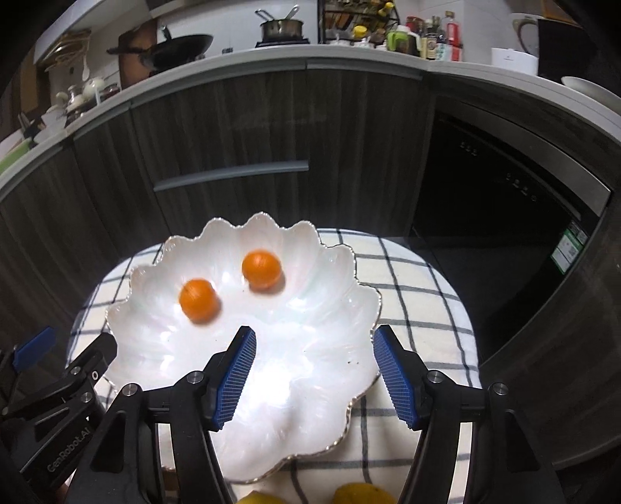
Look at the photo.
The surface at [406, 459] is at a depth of fifteen centimetres.
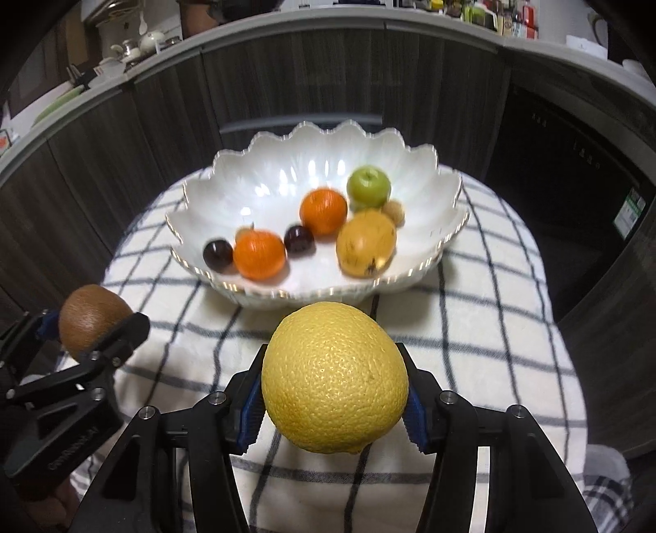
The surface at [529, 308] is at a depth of nineteen centimetres.
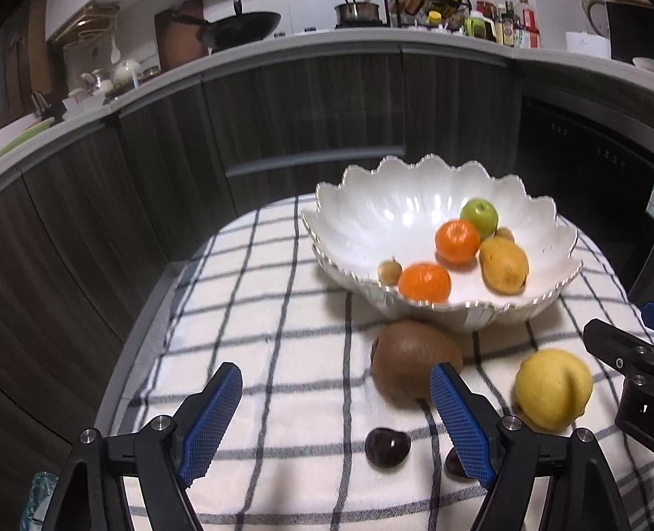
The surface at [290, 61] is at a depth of sixty-six centimetres.
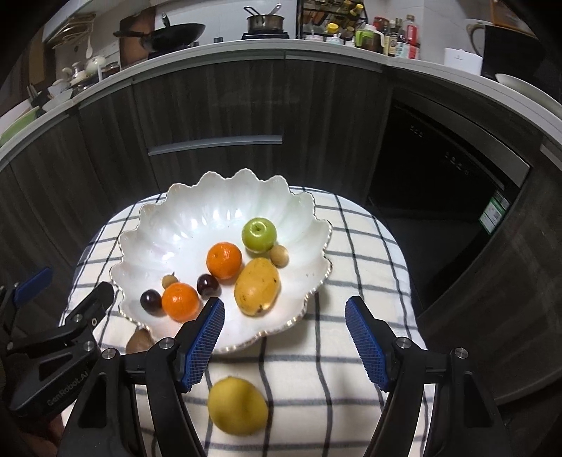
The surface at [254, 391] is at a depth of sixteen centimetres.
